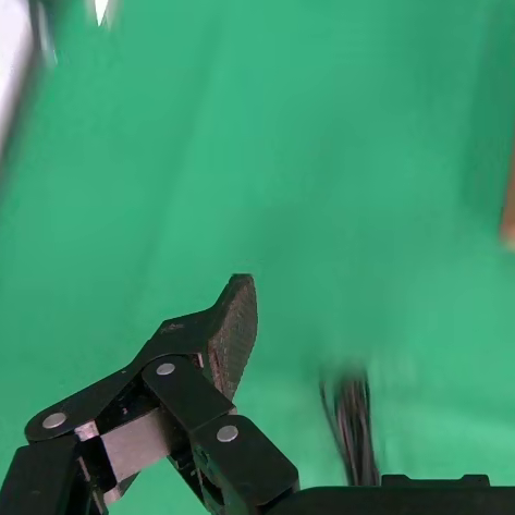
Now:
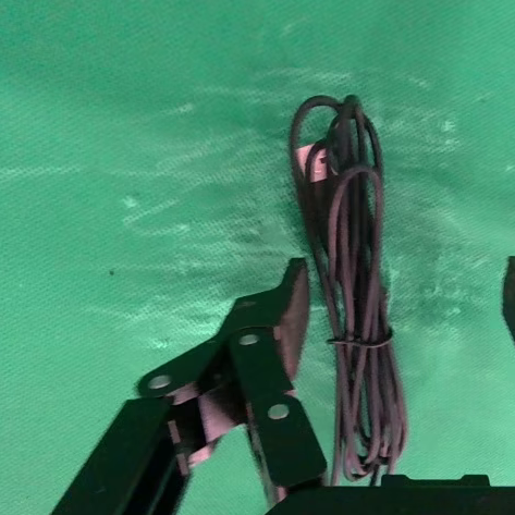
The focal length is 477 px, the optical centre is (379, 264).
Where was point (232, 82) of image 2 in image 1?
[311, 348]
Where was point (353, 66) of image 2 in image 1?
[365, 335]
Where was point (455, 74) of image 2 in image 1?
[412, 332]
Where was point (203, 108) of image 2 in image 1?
[298, 361]
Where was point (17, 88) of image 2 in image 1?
hidden
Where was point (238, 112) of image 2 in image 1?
[314, 361]
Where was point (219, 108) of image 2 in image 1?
[305, 360]
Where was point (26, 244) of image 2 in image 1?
hidden
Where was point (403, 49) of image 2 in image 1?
[387, 325]
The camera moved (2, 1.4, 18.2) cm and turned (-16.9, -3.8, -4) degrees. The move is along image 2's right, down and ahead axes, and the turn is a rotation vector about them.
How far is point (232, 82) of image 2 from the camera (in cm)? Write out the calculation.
Match in image 1: (311, 348)
Lens distortion: small
With the camera's turn undone = (311, 348) rotated by (16.9, 3.8, 4) degrees = (343, 202)
Disparity in y = 202 − 82 = 120 px
Pixels from centre = 202 − 264 = -62 px
Depth = (focal length × move down − pixels from centre × move ahead) / disparity = (477 × 1.4 − (-62) × 18.2) / 120 = (667.8 − (-1128.4)) / 120 = 1796.2 / 120 = 15.0 cm
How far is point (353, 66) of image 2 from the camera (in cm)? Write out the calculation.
Match in image 1: (365, 335)
Lens distortion: small
With the camera's turn undone = (365, 335) rotated by (16.9, 3.8, 4) degrees = (397, 193)
Disparity in y = 193 − 66 = 127 px
Pixels from centre = 193 − 264 = -71 px
Depth = (focal length × move down − pixels from centre × move ahead) / disparity = (477 × 1.4 − (-71) × 18.2) / 127 = (667.8 − (-1292.2)) / 127 = 1960 / 127 = 15.4 cm
